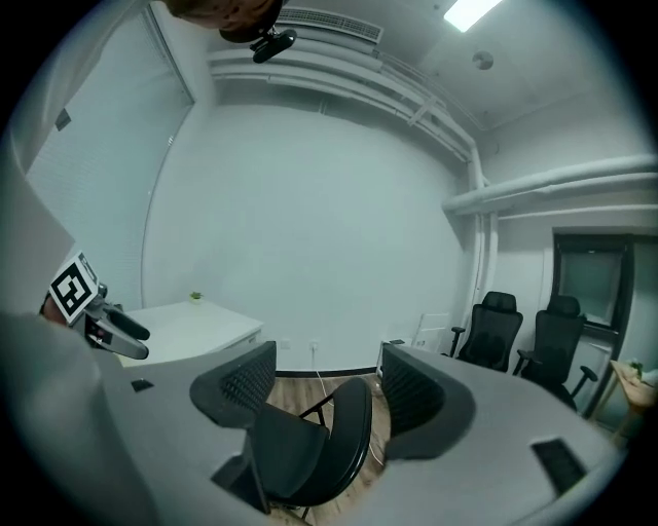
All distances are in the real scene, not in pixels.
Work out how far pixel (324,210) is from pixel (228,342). 3.9 feet.
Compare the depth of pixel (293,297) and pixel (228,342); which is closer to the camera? Pixel (228,342).
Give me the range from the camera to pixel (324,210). 4.3 feet.
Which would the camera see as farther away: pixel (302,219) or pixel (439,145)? Pixel (439,145).
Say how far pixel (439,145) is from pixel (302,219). 7.8 feet.
